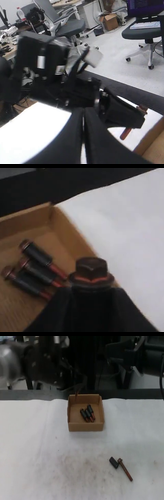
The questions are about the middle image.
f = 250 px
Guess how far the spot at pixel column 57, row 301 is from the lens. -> 10.0 cm
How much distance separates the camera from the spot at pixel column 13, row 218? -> 31.9 cm
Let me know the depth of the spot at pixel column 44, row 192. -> 39.8 cm
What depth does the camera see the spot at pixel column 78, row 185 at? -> 42.9 cm
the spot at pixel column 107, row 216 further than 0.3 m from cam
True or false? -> true
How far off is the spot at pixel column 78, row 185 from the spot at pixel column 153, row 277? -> 19.4 cm
